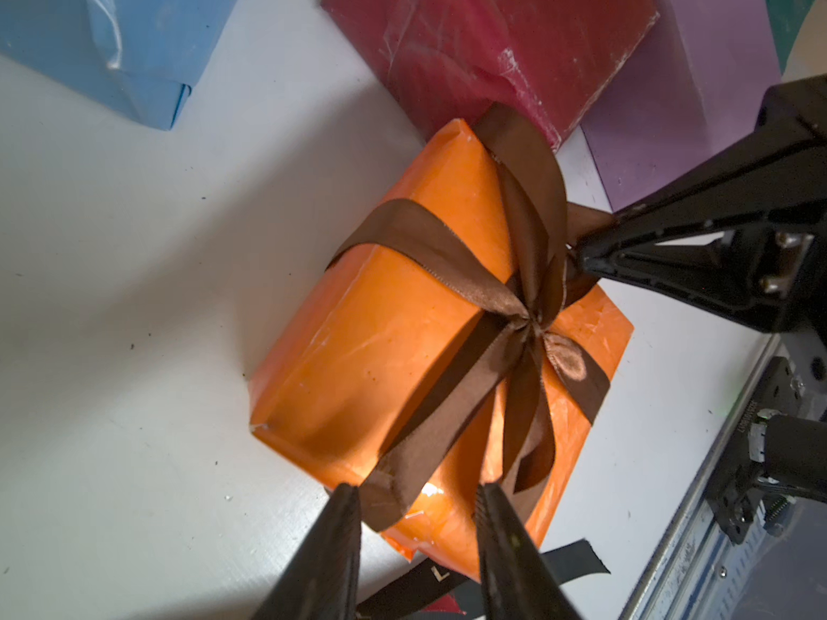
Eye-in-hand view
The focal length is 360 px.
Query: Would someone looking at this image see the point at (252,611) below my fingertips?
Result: Yes.
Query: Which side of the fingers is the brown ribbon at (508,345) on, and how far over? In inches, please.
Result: 1.4 inches to the right.
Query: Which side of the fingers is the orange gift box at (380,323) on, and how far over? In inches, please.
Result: 0.6 inches to the left.
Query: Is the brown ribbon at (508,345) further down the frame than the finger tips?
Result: No.
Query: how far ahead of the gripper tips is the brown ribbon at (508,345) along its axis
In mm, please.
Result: 61 millimeters.
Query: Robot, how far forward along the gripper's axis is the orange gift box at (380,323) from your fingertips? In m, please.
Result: 0.048 meters.
